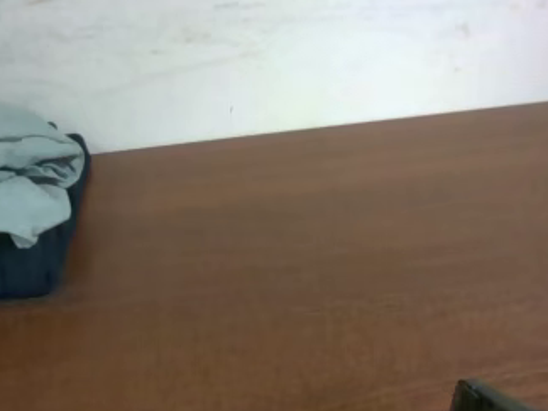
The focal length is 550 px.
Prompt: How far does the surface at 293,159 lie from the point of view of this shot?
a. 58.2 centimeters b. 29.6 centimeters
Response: a. 58.2 centimeters

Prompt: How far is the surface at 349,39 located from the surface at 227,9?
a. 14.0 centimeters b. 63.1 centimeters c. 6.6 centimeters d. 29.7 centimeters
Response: a. 14.0 centimeters

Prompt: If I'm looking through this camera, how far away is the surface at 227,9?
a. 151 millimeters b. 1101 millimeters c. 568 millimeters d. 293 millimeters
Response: c. 568 millimeters

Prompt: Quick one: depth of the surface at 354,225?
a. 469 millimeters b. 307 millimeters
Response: a. 469 millimeters

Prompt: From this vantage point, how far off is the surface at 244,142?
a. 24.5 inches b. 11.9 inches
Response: a. 24.5 inches

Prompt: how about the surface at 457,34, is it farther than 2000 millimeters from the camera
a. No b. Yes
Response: a. No

